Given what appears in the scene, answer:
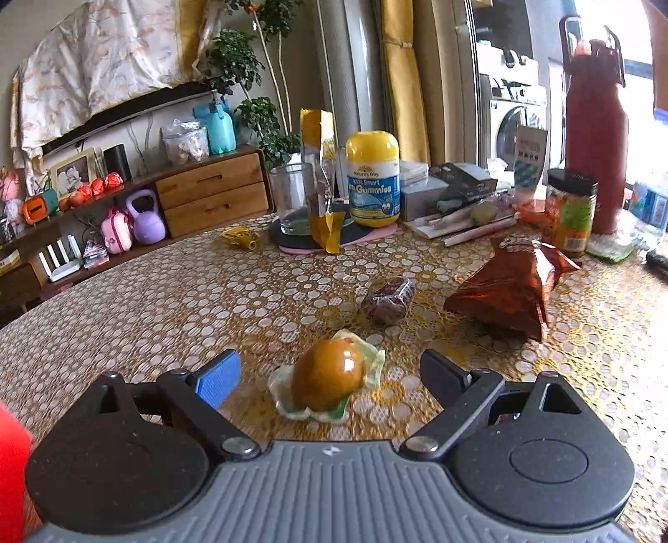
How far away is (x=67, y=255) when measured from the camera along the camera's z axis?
1.218 meters

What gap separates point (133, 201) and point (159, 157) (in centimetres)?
32.1

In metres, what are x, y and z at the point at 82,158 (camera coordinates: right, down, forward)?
(-1.322, -0.638, 1.174)

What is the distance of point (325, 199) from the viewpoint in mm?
310

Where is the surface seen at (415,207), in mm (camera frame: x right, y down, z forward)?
(98, -84, 356)

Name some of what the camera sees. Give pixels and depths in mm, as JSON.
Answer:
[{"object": "egg-shaped snack", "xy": [328, 379], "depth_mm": 152}, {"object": "patterned table", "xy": [175, 301], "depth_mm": 279}]

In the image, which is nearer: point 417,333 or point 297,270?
point 417,333

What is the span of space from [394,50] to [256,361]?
1424mm

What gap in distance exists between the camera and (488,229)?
0.319 metres

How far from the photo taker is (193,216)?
1.286m

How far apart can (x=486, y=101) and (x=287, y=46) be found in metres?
0.996

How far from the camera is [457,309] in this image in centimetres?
20.4

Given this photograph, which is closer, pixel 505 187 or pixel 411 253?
pixel 411 253

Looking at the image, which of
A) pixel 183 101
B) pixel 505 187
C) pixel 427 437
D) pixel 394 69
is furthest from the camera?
pixel 183 101

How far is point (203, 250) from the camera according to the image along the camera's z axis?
0.373 metres

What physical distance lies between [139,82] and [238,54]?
1.613 feet

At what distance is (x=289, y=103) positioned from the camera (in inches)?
53.93

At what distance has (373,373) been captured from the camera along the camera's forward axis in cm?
17.1
